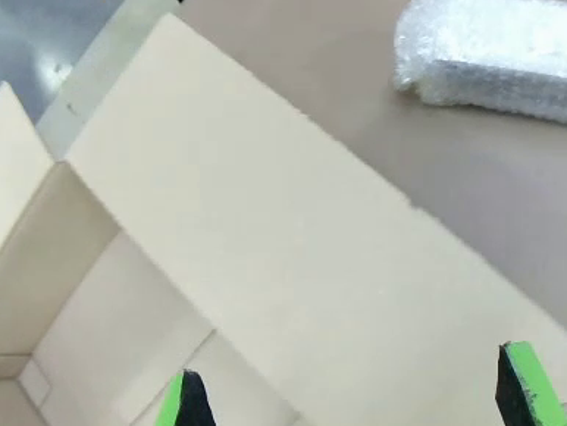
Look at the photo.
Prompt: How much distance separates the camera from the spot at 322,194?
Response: ~270mm

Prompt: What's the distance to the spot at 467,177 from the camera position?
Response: ~352mm

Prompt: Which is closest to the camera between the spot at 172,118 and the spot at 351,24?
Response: The spot at 172,118

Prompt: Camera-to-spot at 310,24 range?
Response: ~411mm

